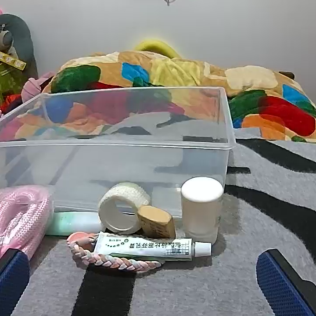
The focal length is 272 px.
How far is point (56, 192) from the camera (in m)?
0.25
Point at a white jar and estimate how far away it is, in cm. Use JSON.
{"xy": [202, 208], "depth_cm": 17.4}
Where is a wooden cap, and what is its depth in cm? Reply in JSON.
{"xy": [157, 217], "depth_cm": 17.9}
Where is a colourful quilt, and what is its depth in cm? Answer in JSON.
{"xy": [257, 92], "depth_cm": 70.2}
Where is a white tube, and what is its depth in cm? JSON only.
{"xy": [147, 248], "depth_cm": 18.4}
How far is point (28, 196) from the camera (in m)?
0.22
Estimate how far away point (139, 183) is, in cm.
21.8
